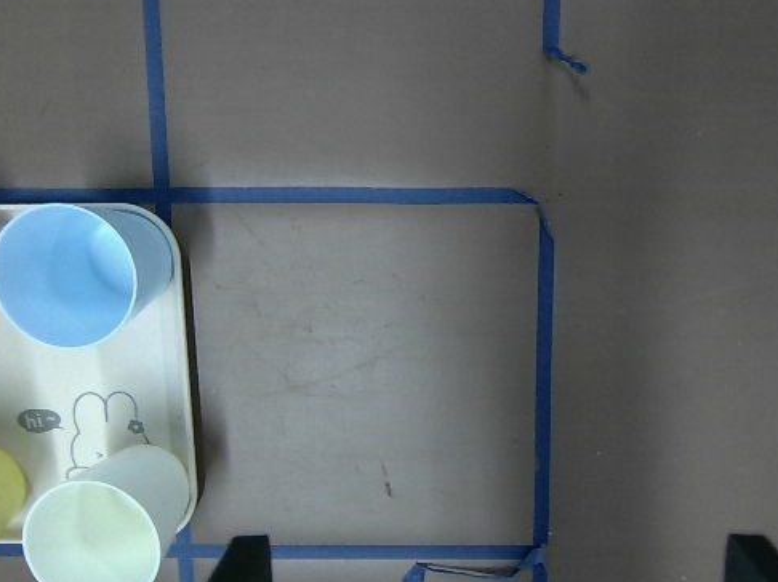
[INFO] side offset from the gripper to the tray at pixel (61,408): left 10.5in
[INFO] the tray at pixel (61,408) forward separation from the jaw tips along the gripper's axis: 12.5in
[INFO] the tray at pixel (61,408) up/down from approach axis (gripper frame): down 2.4in
